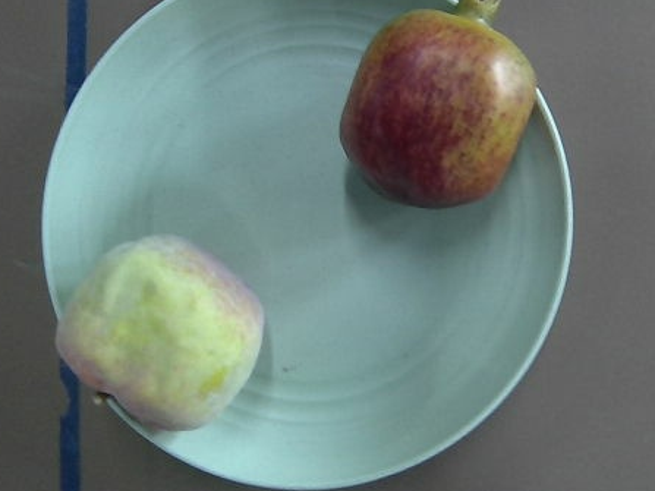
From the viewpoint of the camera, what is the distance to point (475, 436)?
309mm

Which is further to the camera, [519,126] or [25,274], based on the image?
[25,274]

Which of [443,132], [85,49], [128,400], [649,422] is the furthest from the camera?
[85,49]

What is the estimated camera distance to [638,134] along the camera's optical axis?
29.6 centimetres

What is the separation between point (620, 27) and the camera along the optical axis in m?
0.30

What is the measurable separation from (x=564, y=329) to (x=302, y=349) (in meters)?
0.12

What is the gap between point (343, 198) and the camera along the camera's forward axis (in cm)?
31.4

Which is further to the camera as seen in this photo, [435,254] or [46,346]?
[46,346]

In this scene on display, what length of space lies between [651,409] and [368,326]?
0.13m

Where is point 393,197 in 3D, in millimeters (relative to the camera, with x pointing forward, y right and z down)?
(266, 26, -19)

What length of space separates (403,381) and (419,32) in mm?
153

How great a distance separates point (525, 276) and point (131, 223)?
182 mm

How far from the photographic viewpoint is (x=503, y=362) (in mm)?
283

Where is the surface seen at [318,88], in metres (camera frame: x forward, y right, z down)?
(0.316, -0.004, -0.074)

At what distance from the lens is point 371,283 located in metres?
0.31

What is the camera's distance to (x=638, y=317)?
0.30 metres

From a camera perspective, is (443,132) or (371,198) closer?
(443,132)

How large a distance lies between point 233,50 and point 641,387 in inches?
9.51

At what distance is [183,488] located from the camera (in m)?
0.33

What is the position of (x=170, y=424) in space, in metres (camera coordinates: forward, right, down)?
(0.268, -0.059, 0.068)

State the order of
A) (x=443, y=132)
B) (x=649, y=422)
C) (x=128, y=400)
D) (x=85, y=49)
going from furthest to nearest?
(x=85, y=49) > (x=649, y=422) > (x=128, y=400) > (x=443, y=132)

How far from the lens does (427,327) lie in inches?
12.08

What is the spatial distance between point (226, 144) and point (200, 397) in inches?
4.75
